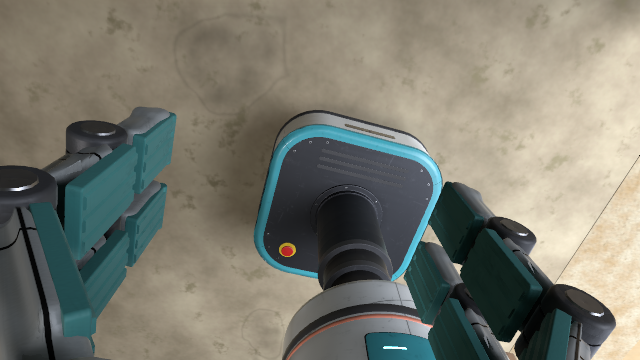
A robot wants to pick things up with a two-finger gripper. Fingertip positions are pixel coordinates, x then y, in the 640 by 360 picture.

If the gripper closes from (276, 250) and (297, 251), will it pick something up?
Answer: Yes

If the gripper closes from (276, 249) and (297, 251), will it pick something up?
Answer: Yes

